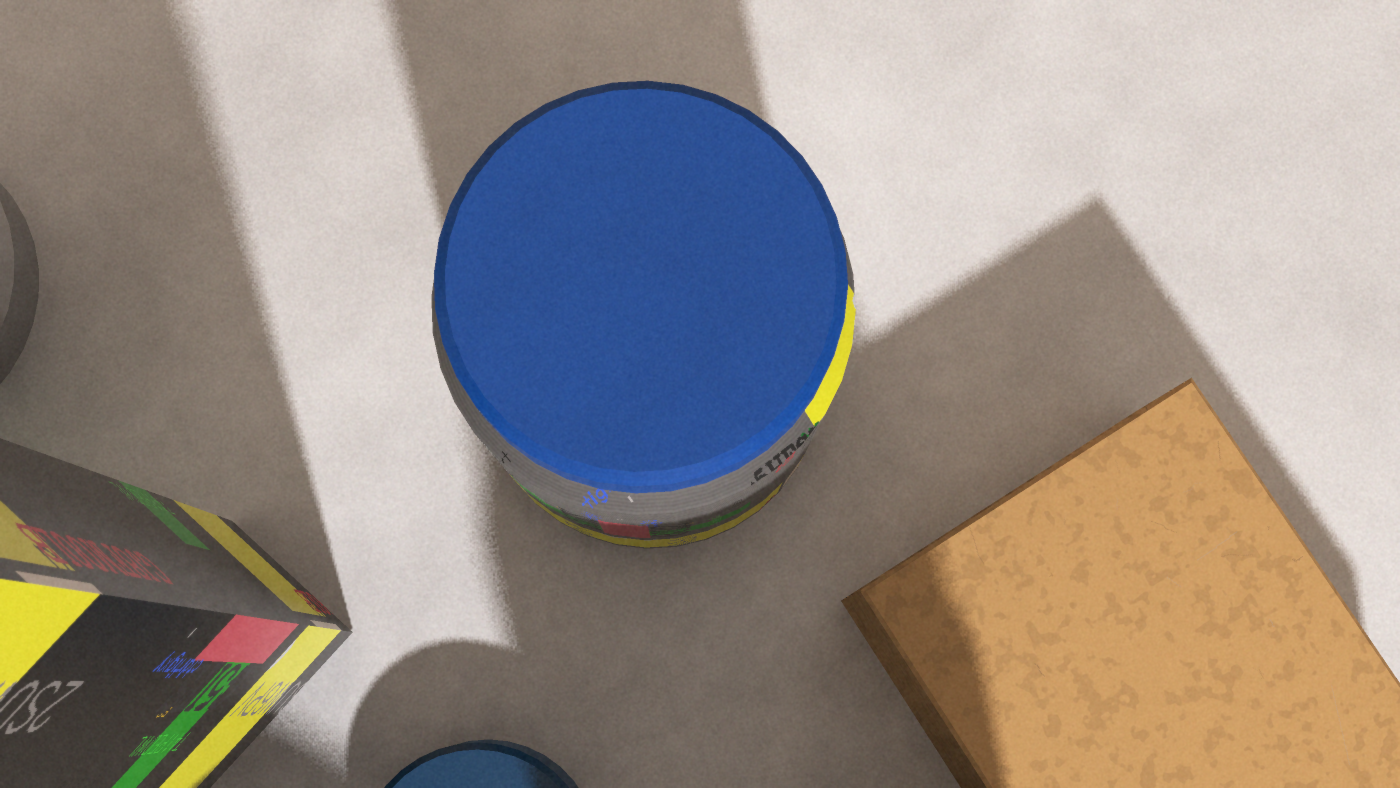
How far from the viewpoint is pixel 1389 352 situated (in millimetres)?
393

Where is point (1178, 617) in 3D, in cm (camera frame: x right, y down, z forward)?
(8.8, 4.1, 34.0)

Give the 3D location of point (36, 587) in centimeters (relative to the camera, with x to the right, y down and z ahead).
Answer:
(-7.1, 2.1, 19.7)

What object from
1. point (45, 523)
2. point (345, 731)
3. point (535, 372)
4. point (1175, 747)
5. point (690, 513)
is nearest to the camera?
point (45, 523)

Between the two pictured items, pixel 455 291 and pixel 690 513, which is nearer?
pixel 455 291

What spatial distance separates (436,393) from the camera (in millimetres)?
391

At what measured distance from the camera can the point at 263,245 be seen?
0.395 metres

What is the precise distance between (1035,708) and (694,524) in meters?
0.071

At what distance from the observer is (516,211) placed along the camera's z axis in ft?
0.954

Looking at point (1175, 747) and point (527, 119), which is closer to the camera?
point (527, 119)

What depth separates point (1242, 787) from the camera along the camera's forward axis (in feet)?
1.101

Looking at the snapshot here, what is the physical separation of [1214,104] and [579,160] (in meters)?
0.173

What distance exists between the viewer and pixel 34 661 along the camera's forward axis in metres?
0.215

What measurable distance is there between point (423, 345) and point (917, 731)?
0.431 ft

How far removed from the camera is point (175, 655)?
10.63 inches

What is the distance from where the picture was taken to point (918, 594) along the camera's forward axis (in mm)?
341

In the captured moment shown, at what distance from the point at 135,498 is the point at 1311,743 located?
8.36 inches
